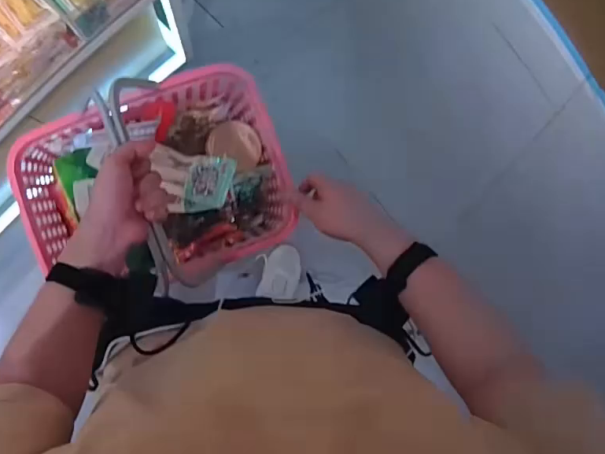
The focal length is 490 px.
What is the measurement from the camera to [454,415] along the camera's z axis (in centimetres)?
30.7

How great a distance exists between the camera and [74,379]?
0.400m

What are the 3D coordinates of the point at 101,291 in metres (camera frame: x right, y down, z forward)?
(-0.207, 0.067, 0.468)

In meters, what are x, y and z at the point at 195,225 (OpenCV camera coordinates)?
(-0.157, -0.002, 0.704)

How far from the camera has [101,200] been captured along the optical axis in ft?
1.538

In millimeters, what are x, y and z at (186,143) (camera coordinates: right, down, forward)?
(-183, -135, 752)

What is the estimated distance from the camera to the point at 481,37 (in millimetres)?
1684

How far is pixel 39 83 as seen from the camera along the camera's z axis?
0.823 metres

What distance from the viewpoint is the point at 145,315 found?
532mm

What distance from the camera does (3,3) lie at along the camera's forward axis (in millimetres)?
711

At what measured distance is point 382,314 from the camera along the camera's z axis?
21.34 inches

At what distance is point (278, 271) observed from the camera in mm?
1440
